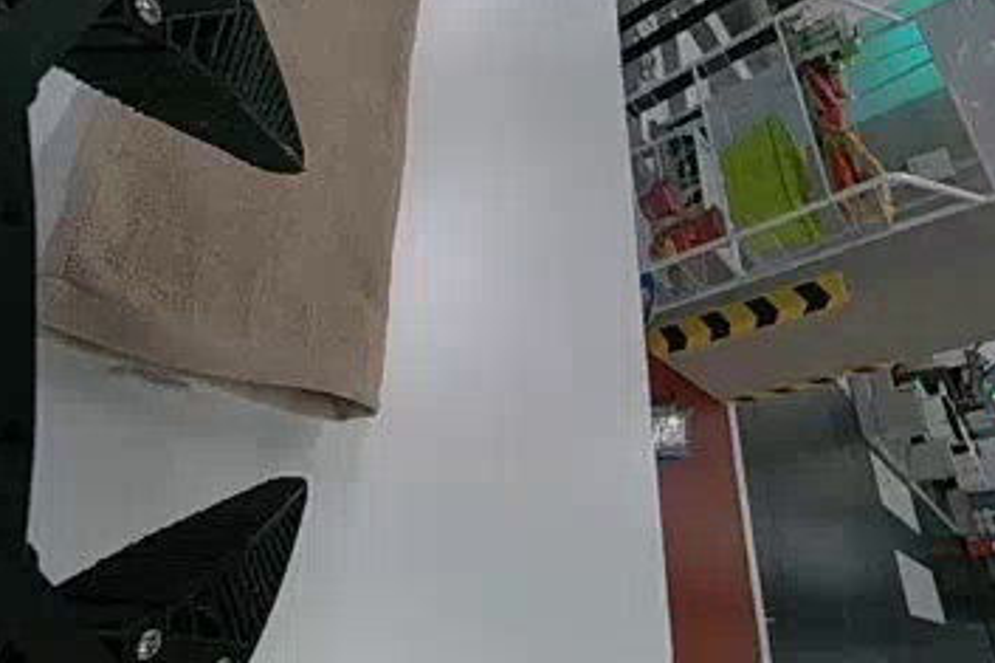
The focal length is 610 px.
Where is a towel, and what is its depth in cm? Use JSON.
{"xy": [215, 260], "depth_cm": 29.8}
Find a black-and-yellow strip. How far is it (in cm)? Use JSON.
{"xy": [799, 303], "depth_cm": 227.5}
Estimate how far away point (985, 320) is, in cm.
233.3
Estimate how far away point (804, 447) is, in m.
4.218
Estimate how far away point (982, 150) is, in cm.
161.6
